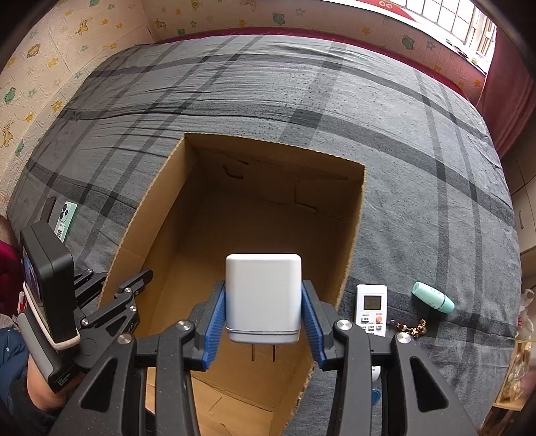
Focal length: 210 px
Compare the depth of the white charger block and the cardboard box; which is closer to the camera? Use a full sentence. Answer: Measured from the camera, the closer of the white charger block and the cardboard box is the white charger block.
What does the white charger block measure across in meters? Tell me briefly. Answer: The white charger block is roughly 0.040 m across.
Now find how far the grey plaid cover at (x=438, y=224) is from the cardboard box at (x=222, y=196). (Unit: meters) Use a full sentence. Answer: The vector from the cardboard box at (x=222, y=196) to the grey plaid cover at (x=438, y=224) has a length of 0.371 m.
